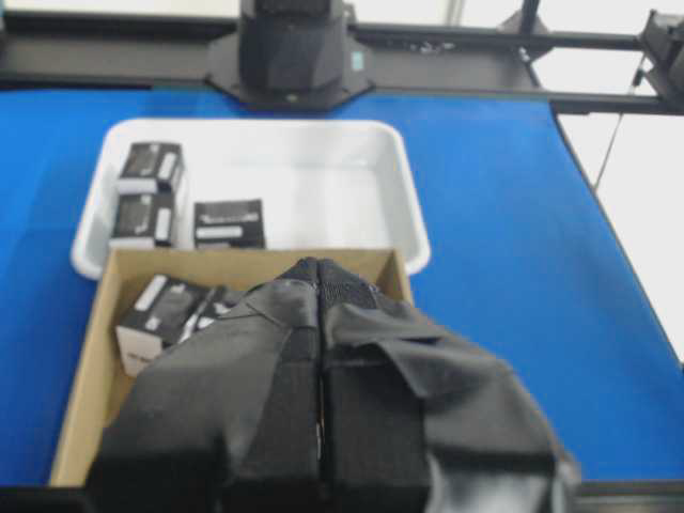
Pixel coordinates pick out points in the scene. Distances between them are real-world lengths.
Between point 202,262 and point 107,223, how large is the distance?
138mm

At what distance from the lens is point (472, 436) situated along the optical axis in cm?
7.9

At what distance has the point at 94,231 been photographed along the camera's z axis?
23.03 inches

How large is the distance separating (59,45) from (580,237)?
0.680 meters

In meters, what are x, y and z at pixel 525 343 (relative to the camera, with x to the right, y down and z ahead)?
(0.159, 0.075, 0.552)

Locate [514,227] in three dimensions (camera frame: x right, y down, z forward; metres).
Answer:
(0.179, -0.024, 0.659)

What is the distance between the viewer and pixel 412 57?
0.904m

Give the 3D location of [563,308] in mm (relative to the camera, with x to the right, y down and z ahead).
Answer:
(201, 49, 583)

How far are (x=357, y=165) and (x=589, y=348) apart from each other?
0.300 metres

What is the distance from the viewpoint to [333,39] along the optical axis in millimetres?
771

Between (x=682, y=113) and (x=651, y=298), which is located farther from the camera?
(x=682, y=113)

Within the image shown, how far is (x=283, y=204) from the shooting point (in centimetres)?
66.8

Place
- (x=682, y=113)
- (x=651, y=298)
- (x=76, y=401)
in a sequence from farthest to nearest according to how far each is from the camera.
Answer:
(x=682, y=113), (x=651, y=298), (x=76, y=401)

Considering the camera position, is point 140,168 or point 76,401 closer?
point 76,401

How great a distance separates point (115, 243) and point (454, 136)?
1.333 ft

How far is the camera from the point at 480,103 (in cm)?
82.6

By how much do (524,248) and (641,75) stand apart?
43.2 centimetres

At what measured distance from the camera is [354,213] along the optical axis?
0.663m

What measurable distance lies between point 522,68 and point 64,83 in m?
0.577

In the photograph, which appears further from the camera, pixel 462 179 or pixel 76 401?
pixel 462 179

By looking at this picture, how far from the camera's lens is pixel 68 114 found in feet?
2.507

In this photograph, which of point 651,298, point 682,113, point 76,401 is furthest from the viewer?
point 682,113

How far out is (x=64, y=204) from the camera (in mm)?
651
